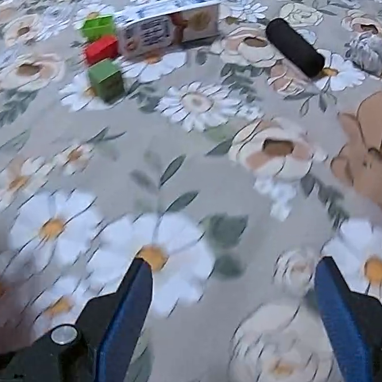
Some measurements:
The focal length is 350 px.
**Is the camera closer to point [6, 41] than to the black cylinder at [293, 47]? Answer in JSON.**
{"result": false}

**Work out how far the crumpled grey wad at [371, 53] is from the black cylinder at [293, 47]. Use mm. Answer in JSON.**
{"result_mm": 97}

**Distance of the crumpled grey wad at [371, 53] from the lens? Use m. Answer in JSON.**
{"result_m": 0.353}

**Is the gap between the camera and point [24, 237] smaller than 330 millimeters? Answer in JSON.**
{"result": true}

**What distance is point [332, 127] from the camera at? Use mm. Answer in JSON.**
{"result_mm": 302}

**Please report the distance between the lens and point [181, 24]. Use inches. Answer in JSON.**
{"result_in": 14.6}

